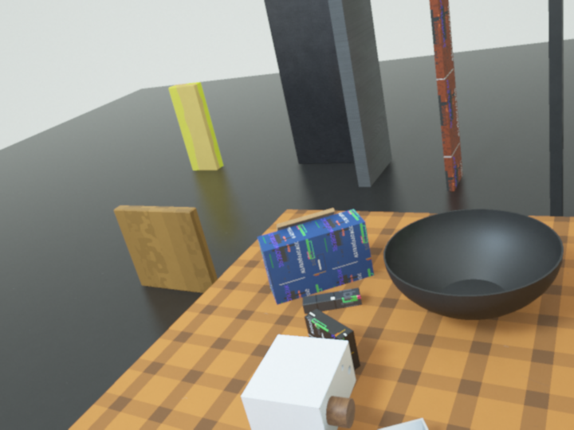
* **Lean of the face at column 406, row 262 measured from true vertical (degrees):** 38 deg
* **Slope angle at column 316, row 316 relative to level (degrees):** 0 deg
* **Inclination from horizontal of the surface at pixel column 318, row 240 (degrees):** 89 deg
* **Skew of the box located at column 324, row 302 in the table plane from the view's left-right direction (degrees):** 1 deg
